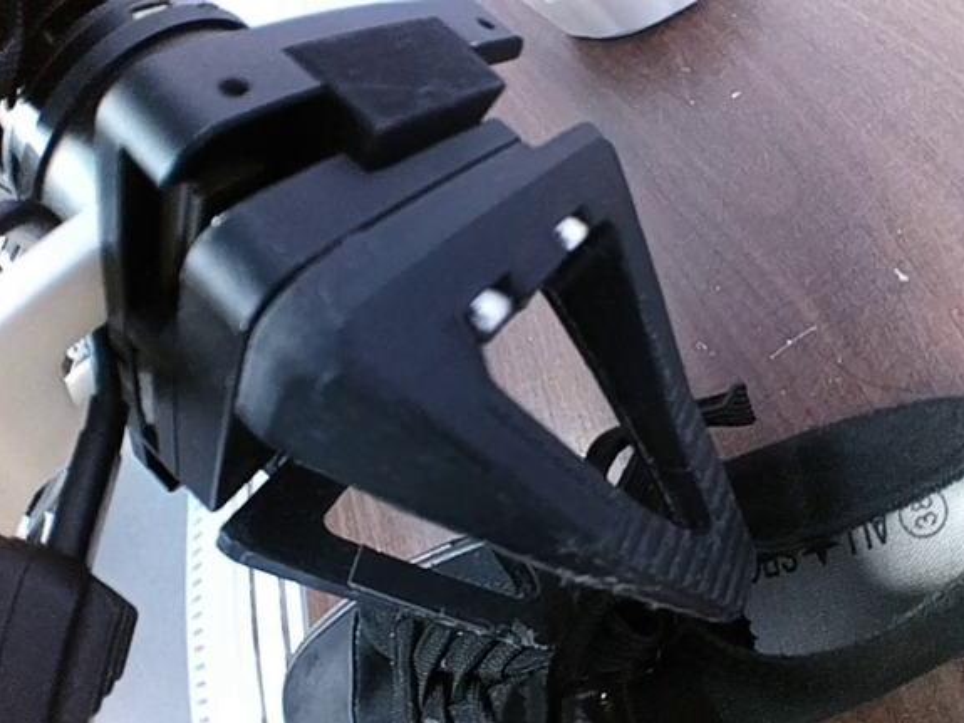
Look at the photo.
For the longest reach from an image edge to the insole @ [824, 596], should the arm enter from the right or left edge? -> left
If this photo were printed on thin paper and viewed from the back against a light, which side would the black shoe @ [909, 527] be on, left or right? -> left
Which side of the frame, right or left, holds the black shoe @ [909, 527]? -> right
